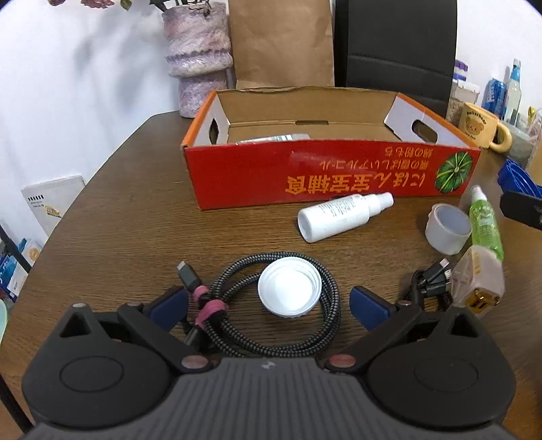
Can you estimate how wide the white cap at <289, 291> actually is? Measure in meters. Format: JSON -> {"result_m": 0.041}
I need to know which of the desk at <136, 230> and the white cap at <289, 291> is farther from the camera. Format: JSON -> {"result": "desk"}
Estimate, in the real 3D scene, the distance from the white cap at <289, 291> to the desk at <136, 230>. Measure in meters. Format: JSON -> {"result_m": 0.168}
